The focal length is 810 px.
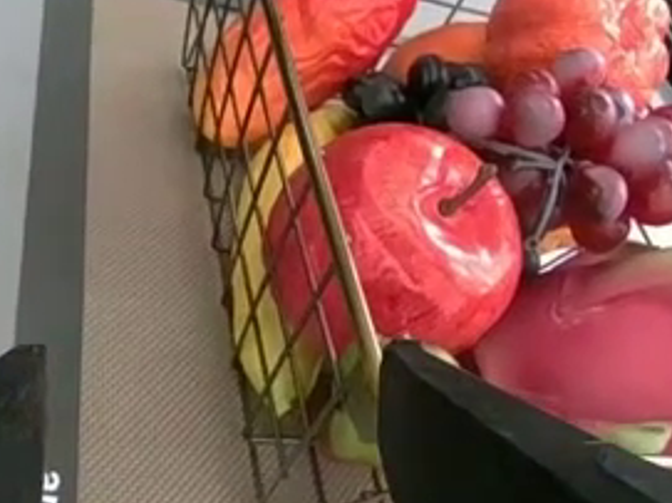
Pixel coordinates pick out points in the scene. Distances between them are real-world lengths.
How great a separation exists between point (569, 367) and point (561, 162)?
6.7cm

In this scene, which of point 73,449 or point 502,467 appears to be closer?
point 502,467

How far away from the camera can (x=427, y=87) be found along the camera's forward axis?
1.111 ft

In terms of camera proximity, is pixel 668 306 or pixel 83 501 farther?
pixel 668 306

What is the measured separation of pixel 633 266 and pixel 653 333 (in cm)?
2.2

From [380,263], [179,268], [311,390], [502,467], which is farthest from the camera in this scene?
[179,268]

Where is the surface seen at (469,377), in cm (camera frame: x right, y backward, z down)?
(1.5, -9.8, 1.4)

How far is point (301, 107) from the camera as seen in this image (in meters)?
0.225

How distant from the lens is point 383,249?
0.244 metres

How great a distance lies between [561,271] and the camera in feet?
1.001

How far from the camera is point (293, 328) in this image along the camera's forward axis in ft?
0.798

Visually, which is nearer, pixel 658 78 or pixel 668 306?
pixel 668 306

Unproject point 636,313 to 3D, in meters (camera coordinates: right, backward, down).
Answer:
(0.092, -0.283, 0.020)

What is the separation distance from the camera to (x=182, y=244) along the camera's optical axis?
0.338m

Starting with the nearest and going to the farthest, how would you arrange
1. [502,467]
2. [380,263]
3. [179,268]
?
[502,467]
[380,263]
[179,268]

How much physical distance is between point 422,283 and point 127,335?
0.117 meters

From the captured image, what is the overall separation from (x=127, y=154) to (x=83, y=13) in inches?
3.74

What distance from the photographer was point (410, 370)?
99 millimetres

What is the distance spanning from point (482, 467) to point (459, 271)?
0.562 ft

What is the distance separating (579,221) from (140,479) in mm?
170

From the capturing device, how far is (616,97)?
30.8cm

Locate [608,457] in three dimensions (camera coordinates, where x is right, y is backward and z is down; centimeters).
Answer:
(2.4, -7.9, 1.8)

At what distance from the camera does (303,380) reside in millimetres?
275
